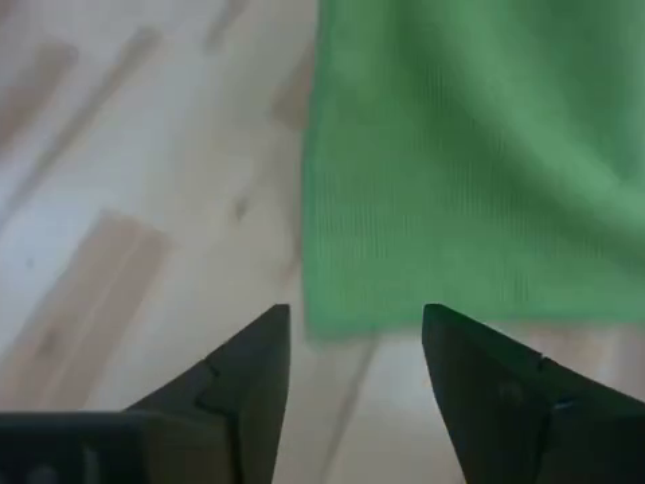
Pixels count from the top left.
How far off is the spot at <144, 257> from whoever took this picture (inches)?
7.3in

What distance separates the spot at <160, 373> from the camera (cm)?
16.6cm

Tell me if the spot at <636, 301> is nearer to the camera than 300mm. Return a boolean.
True

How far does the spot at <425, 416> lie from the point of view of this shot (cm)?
16.3cm

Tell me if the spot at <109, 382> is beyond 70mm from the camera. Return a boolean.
True

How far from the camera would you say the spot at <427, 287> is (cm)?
18.2cm

